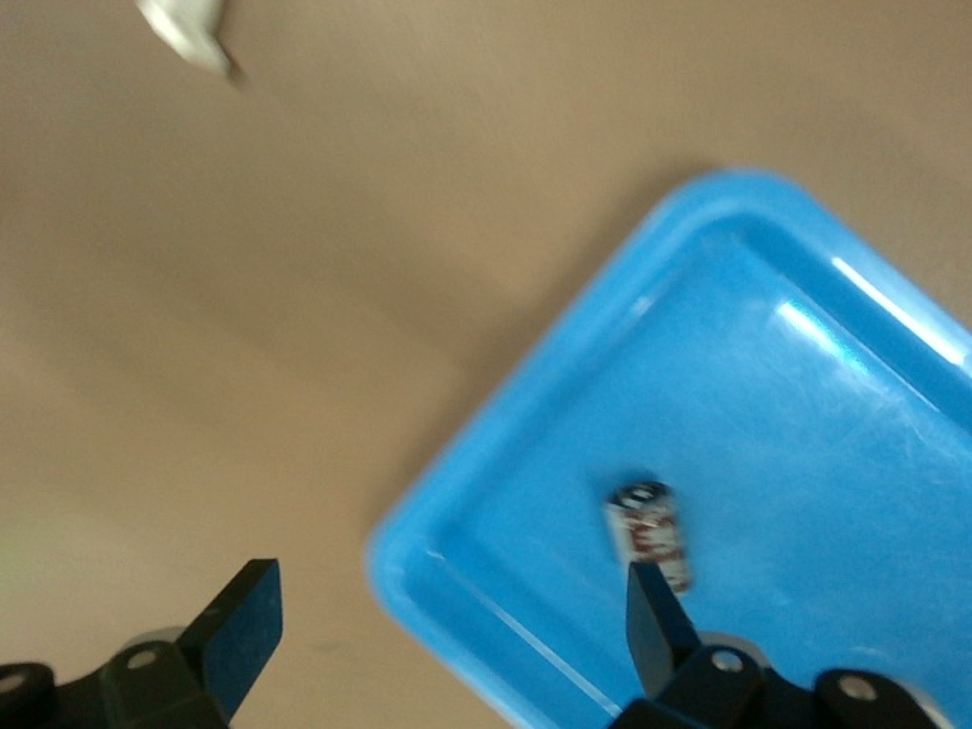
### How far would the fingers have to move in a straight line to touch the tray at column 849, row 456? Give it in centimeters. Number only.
19.1

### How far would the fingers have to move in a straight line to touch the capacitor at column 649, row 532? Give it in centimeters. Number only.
11.9

